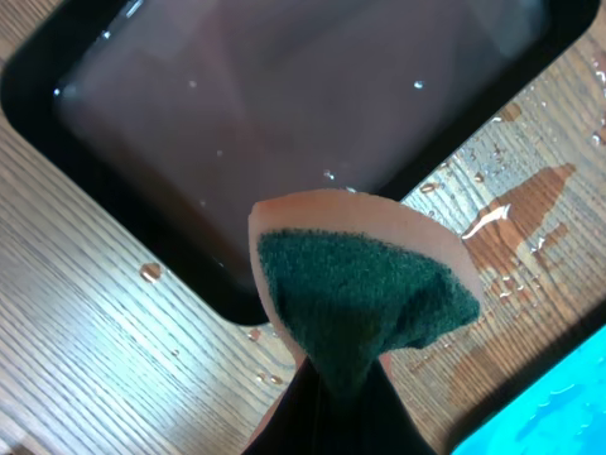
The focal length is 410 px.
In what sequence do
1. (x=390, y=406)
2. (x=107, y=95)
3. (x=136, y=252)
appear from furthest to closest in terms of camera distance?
(x=136, y=252) > (x=107, y=95) > (x=390, y=406)

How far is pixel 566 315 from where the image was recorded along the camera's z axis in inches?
10.81

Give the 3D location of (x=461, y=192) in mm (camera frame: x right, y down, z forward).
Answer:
(103, -23, 259)

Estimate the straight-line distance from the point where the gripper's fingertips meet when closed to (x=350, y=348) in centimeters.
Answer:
1.8

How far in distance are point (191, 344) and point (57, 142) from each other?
0.15m

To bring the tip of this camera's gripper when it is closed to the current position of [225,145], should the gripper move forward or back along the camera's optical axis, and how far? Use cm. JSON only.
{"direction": "forward", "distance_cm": 15.7}

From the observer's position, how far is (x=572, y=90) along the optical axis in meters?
0.24

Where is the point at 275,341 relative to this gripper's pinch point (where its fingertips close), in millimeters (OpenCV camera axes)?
(-25, 44, 188)

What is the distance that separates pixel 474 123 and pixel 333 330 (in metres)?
0.18

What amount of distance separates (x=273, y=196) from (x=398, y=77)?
0.341 ft

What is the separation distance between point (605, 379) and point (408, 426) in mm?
315

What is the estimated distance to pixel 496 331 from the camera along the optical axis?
27.8 cm

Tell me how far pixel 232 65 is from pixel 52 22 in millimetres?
87

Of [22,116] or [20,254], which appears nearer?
[22,116]

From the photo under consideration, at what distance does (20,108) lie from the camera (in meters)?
0.22

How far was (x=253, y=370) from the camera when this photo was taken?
0.29 meters

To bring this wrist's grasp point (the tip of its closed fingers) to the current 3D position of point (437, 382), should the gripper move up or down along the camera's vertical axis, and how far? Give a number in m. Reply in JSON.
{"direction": "down", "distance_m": 0.077}

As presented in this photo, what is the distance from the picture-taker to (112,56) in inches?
9.51

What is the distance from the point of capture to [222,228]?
262 mm

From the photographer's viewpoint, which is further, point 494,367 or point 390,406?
point 494,367

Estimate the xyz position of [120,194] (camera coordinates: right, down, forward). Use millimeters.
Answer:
(-105, -19, 247)

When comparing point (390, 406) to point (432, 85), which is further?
point (432, 85)

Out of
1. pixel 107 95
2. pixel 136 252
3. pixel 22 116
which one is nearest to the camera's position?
pixel 22 116

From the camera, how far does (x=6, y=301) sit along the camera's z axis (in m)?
0.28

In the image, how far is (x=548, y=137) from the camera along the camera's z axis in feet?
0.82

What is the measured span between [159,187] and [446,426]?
10.25 inches

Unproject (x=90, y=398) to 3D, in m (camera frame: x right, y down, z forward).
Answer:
(-0.145, 0.117, 0.292)
